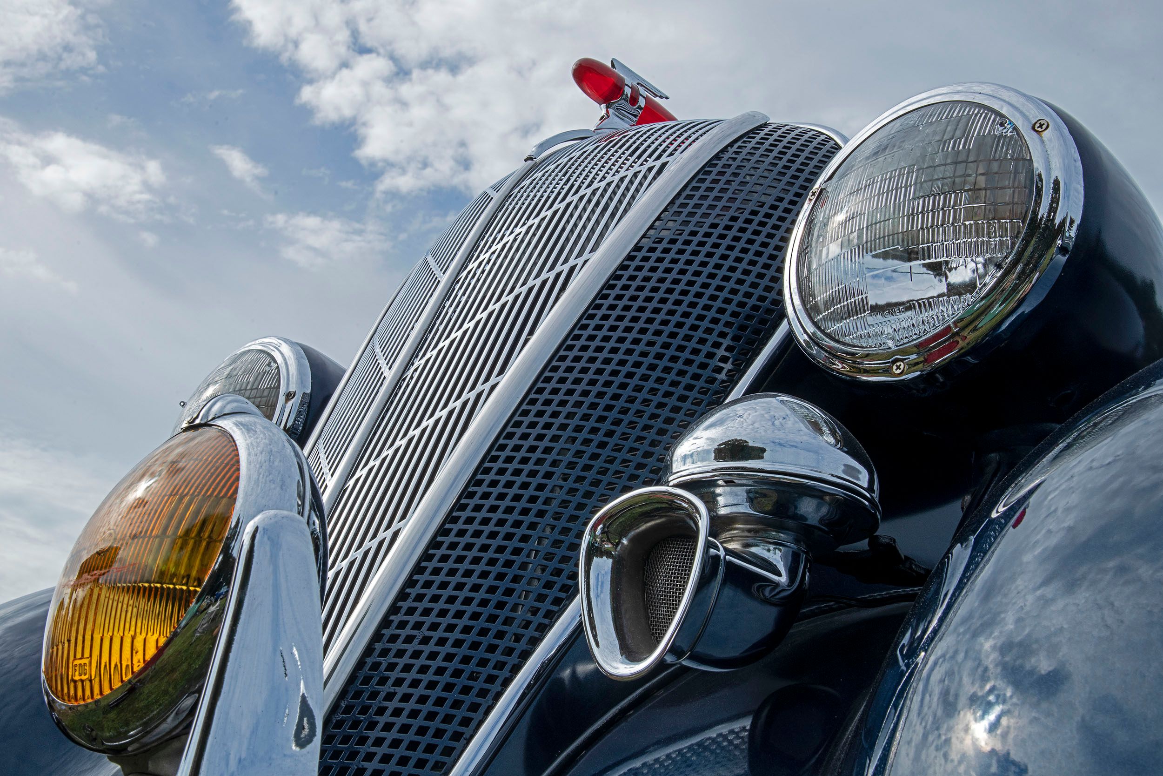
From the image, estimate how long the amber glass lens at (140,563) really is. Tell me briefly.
157 mm or so.
